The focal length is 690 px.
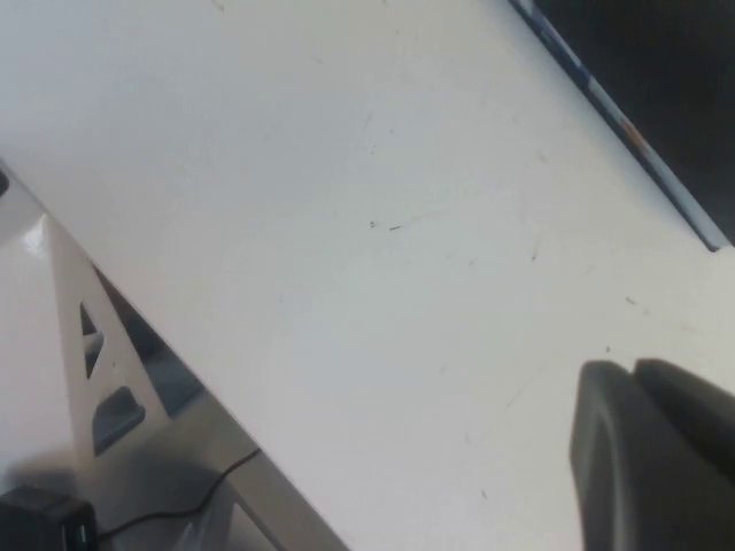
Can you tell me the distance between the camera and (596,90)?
0.996 ft

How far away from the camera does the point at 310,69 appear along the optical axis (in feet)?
1.120

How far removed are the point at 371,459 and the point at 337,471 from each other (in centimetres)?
1.9

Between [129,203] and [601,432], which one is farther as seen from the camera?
[129,203]

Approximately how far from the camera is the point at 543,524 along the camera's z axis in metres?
0.329

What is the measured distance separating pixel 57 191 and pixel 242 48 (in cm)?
12.9

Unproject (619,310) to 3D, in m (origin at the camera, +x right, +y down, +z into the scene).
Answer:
(0.120, 0.012, 0.317)

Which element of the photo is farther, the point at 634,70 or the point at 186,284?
the point at 186,284

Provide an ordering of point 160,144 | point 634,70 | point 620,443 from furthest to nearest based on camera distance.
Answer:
point 160,144
point 634,70
point 620,443

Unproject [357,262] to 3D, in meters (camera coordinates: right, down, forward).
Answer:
(0.000, -0.010, 0.343)

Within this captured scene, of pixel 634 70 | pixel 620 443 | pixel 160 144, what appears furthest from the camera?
pixel 160 144

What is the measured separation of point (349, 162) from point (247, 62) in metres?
0.073

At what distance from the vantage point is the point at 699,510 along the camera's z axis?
0.236 ft

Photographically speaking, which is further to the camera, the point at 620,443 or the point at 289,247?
the point at 289,247

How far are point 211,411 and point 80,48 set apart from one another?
20.5 cm

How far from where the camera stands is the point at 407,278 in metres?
0.338

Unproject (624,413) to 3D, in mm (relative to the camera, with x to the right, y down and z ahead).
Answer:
(36, 18, 95)

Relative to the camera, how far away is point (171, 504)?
372mm

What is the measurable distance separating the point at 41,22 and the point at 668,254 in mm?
341

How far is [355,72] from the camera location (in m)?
0.337

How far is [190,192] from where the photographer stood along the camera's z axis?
0.361 m

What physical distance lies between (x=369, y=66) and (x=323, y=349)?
0.142 metres

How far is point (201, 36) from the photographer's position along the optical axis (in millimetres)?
354
